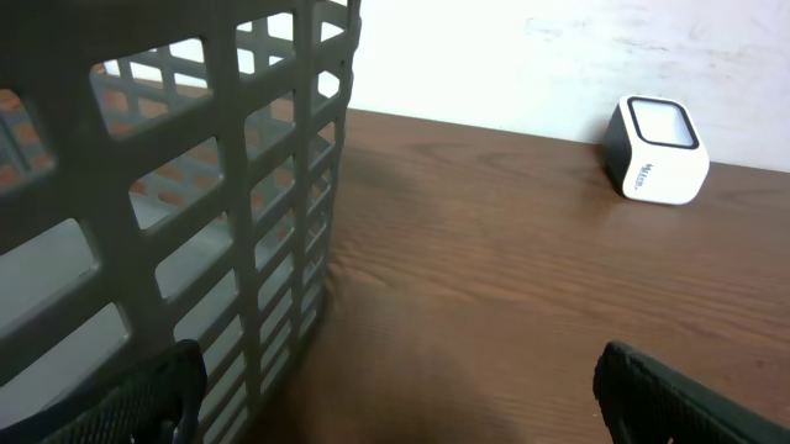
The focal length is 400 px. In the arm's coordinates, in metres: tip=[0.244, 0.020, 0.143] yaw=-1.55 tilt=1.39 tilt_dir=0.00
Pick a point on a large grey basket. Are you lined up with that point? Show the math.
Large grey basket: pixel (174, 121)
Where the gripper would land, going straight down: below the image
Gap right in the image ≈ -0.056 m
Gap up in the image ≈ 0.033 m
Image right, in the arm's axes = (cos(yaw), sin(yaw)) = (cos(-1.55), sin(-1.55)) = (0.021, -1.000)
Image up, in the arm's axes = (-sin(yaw), cos(yaw)) = (1.000, 0.021)
Move = gap right · image right + gap up · image up = -0.056 · (0.021, -1.000) + 0.033 · (1.000, 0.021) = (0.032, 0.057) m
New position = tip + move = (0.244, 0.020) + (0.032, 0.057) = (0.276, 0.077) m
Length of the move = √(0.032² + 0.057²) = 0.065 m
Lined up (within 0.02 m)? 0.065 ≥ 0.02, so no
